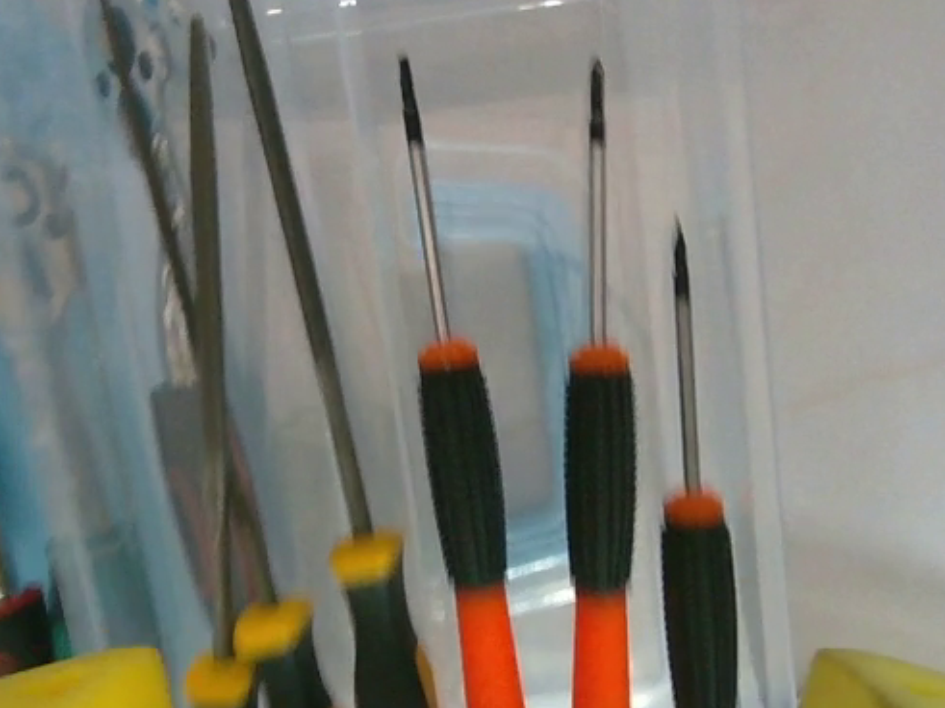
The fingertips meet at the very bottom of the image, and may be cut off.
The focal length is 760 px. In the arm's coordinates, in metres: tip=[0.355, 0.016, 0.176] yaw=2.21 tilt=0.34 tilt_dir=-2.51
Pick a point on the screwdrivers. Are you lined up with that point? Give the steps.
Screwdrivers: at (595, 533)
Where the gripper would land: (484, 574)
Gap right in the image ~ 0.020 m
Gap up in the image ~ 0.006 m
Image right, in the arm's axes = (cos(yaw), sin(yaw)) = (cos(2.21), sin(2.21)) = (-0.597, 0.803)
Image up, in the arm's axes = (-sin(yaw), cos(yaw)) = (-0.803, -0.597)
Move = gap right * image right + gap up * image up = 0.020 * (-0.597, 0.803) + 0.006 * (-0.803, -0.597) = (-0.017, 0.012) m
New position = tip + move = (0.355, 0.016) + (-0.017, 0.012) = (0.338, 0.028) m
Length of the move = sqrt((-0.017)**2 + 0.012**2) = 0.021 m
Lined up (within 0.02 m)? 0.021 >= 0.02, so no
